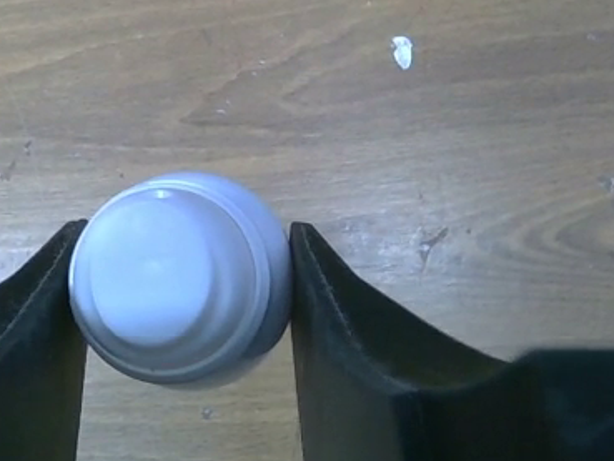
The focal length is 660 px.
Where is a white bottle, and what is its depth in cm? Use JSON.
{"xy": [178, 265], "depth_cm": 10.9}
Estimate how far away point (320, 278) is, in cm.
10.8
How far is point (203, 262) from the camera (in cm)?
10.9
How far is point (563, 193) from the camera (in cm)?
23.8
